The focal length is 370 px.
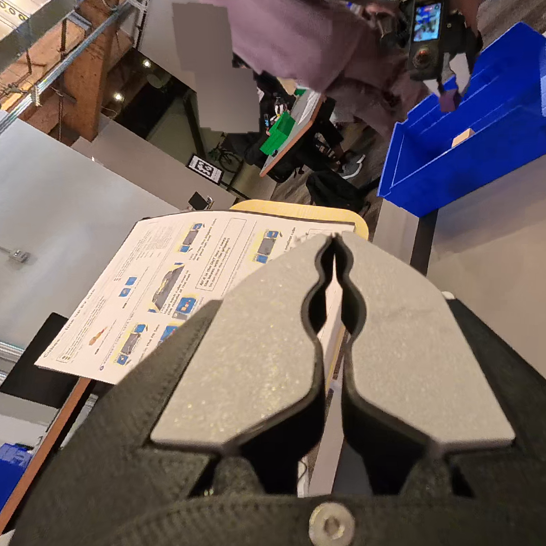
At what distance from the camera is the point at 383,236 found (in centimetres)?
78.2

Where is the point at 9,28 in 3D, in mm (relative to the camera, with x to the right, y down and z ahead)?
(-1843, -1774, 3069)

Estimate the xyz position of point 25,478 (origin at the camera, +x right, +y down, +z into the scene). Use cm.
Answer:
(-73.9, 63.7, 132.7)

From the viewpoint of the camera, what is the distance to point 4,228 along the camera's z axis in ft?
14.008

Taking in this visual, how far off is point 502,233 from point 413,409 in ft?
1.727

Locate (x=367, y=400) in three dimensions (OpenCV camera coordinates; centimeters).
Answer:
(1.8, 2.4, 6.8)

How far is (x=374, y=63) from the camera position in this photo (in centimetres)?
153.6

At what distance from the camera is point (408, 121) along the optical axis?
28.84 inches

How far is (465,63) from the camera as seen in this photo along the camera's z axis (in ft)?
1.656

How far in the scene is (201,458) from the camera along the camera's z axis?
0.064 m

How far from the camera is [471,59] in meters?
0.500

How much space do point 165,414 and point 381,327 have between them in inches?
1.86

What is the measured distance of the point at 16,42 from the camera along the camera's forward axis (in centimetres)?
320.6

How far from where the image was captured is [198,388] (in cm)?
7.5
